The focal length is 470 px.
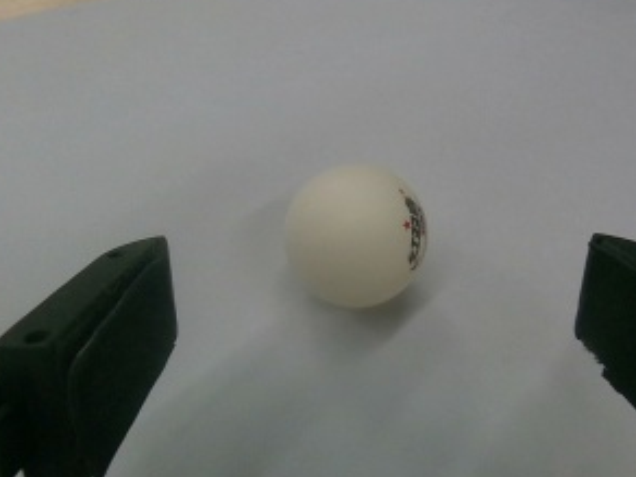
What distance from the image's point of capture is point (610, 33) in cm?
25.9

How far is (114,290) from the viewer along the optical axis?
0.226 feet

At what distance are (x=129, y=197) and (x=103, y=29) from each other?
10.5cm

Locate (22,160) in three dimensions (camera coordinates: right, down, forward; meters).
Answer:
(-0.103, -0.027, 0.165)

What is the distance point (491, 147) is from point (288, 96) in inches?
3.42

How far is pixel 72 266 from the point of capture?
0.143 metres

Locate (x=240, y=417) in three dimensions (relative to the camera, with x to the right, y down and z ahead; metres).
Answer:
(-0.020, 0.045, 0.121)

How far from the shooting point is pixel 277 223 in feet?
0.522

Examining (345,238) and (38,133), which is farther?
(38,133)

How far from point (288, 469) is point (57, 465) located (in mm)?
64

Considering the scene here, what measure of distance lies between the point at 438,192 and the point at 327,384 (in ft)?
0.274

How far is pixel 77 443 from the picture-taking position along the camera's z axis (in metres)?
0.063

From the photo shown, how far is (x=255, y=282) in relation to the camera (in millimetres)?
145

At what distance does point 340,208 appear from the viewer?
117 millimetres

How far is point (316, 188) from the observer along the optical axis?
0.401 feet

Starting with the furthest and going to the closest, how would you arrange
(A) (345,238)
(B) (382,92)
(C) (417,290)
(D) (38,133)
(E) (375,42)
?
(E) (375,42)
(B) (382,92)
(D) (38,133)
(C) (417,290)
(A) (345,238)

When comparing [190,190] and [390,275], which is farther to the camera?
[190,190]

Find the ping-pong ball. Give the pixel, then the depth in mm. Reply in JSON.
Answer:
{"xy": [358, 234], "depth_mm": 116}
